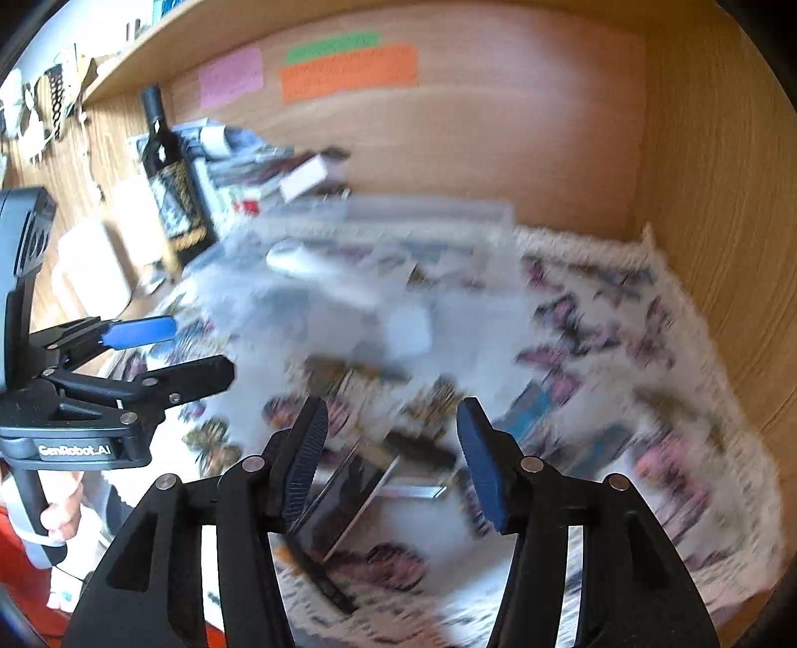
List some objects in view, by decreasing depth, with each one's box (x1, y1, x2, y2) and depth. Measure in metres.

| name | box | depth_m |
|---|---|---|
| white small box | [280, 155, 346, 203] | 0.355 |
| dark wine bottle | [141, 85, 217, 273] | 0.328 |
| orange sticky note | [280, 45, 418, 103] | 0.292 |
| white plastic handle | [266, 239, 401, 311] | 0.282 |

